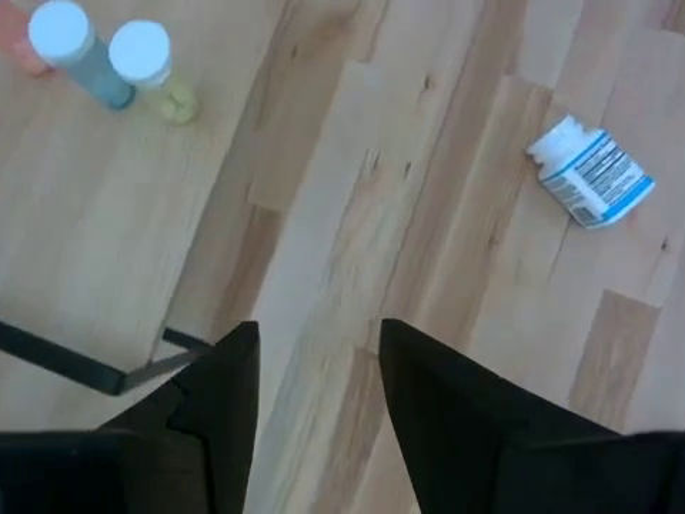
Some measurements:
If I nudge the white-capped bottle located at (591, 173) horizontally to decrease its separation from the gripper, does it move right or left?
Left
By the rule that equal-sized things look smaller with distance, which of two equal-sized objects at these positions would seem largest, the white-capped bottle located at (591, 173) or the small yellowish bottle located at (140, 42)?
The small yellowish bottle
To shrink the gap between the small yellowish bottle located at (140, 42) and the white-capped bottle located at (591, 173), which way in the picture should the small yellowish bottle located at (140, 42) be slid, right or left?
Right
